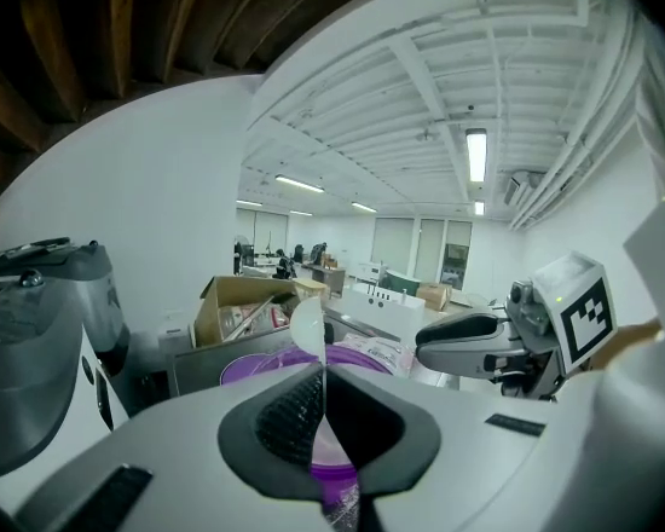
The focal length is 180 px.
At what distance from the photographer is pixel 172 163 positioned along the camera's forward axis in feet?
2.671

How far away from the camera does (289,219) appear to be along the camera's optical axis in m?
5.443

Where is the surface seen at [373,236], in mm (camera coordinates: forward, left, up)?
(5607, -1259, 921)

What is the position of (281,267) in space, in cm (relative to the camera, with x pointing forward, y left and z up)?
(484.8, 139.6, -4.7)

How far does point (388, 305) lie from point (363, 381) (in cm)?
308.9

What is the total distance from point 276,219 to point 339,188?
212.0 centimetres

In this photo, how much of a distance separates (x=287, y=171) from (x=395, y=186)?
230.3 centimetres

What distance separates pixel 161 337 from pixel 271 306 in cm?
60.1

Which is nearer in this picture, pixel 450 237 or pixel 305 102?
pixel 305 102

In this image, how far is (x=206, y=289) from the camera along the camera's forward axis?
82.1 cm

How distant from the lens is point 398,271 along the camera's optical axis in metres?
5.579

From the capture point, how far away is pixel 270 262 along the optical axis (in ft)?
17.262

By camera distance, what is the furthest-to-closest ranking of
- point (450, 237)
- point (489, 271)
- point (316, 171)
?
point (450, 237) > point (489, 271) > point (316, 171)

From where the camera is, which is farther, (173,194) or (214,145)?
(214,145)

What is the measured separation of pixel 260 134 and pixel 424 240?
16.711 feet

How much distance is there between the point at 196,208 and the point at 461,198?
4607mm

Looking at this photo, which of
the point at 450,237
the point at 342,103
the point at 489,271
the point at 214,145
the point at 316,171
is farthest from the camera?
the point at 450,237

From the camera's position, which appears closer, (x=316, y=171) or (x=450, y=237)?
(x=316, y=171)

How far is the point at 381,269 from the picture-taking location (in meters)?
5.599

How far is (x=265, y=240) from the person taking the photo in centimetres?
525.5

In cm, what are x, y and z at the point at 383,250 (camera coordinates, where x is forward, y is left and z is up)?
(572.7, -163.2, 48.3)

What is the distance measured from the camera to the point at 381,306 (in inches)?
120.00

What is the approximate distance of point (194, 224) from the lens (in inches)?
40.37
